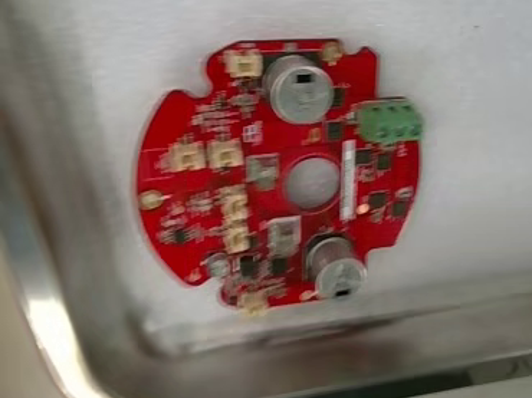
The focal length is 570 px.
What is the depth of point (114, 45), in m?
0.163
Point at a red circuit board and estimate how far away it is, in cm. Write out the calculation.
Pixel: (212, 187)
Endpoints: (146, 231), (359, 131)
Apparent size = sqrt((359 - 146)^2 + (231 - 131)^2) = 235 px
Real size: about 7.3 cm
Depth = focal length * real size / apparent size = 570 * 7.3 / 235 = 17.7 cm
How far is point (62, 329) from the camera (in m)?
0.170
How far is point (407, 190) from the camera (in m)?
0.192
